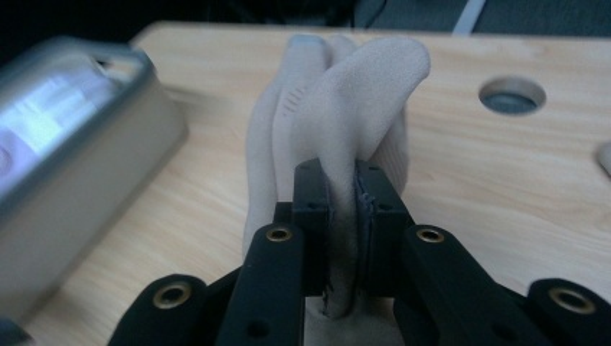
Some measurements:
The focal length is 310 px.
> What's the front-to-back distance from pixel (x=322, y=165) to pixel (x=79, y=74), relative to the camera? Answer in a sentence.
From the viewpoint, pixel (x=79, y=74) is farther than pixel (x=322, y=165) by approximately 0.245 metres.
> How far is the cloth at (x=339, y=123) from me, looking through this camera? Answer in a sentence.
The camera sees the cloth at (x=339, y=123) at a depth of 0.093 metres.
> What distance separates the cloth at (x=339, y=123) from pixel (x=533, y=209)? Answer in a sentence.
The 3D distance between the cloth at (x=339, y=123) and pixel (x=533, y=209) comes to 0.188 metres.
> Give the depth of pixel (x=533, y=209) relative to the camera. Answer in a sentence.
The range from the camera to pixel (x=533, y=209) is 0.208 metres.
> How far off is pixel (x=336, y=19) from whoever took this picture? Answer in a sentence.
The estimated depth of pixel (x=336, y=19) from the camera is 1.591 metres.
> quick q: pixel (x=169, y=326) farther from cam than pixel (x=150, y=130)?
No.
> Give me the range from the camera to pixel (x=554, y=45). Answer in a sentence.
Pixel (x=554, y=45) sits 0.292 metres from the camera.
